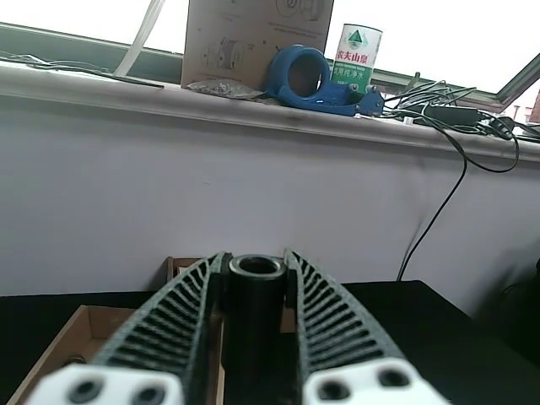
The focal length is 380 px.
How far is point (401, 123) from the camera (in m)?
0.512
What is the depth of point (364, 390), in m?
0.074
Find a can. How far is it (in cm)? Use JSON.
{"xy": [359, 57], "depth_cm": 53.2}
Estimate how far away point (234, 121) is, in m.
0.447
